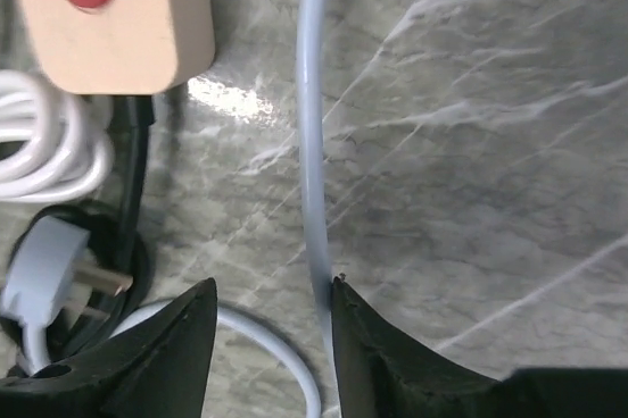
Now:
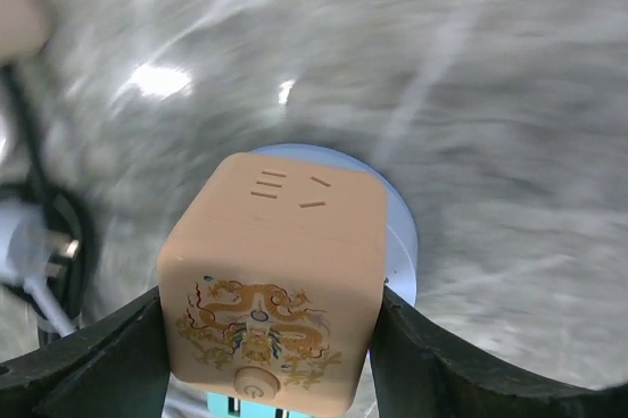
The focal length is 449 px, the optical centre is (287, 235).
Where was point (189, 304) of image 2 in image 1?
moved
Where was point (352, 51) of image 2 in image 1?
[567, 197]
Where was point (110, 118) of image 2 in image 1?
[241, 176]
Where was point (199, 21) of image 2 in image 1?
[416, 117]
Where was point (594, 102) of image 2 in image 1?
out of view
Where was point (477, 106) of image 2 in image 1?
out of view
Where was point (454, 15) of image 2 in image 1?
out of view
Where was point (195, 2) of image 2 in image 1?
[422, 98]
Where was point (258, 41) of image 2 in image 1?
[473, 157]
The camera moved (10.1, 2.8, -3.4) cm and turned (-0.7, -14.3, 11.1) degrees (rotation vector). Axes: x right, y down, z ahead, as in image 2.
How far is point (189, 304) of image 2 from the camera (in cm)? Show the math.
Match in image 1: it moved, so can't triangulate
Estimated depth ≈ 11.6 cm
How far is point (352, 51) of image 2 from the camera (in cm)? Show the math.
Match in image 1: (567, 197)
Lens distortion: small
Corrected for the turn = (567, 197) rotated by (0.7, 14.3, -11.1) degrees = (738, 105)
Shift in x = 738 - 352 = 386 px
Pixels from centre = 738 - 287 = 451 px
Depth = (focal length · move right - pixels from centre · move ahead) / shift = (449 · 10.1 - 451 · (-3.4)) / 386 = (4534.9 - (-1533.4)) / 386 = 6068.3 / 386 = 15.7 cm
